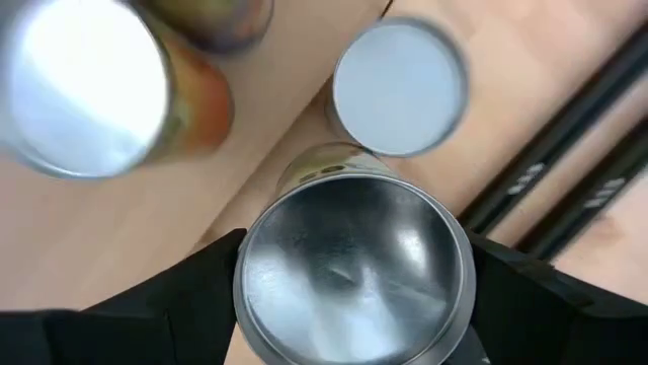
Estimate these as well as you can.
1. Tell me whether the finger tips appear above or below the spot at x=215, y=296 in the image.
In the image, the finger tips are above the spot at x=215, y=296.
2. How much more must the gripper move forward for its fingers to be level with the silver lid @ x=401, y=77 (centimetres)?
Close to 7.1 centimetres.
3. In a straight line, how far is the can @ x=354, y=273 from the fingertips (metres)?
The fingertips are 0.019 metres from the can @ x=354, y=273.
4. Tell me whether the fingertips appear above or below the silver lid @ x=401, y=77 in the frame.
The fingertips appear below the silver lid @ x=401, y=77 in the frame.
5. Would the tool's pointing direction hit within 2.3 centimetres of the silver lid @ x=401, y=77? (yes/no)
No
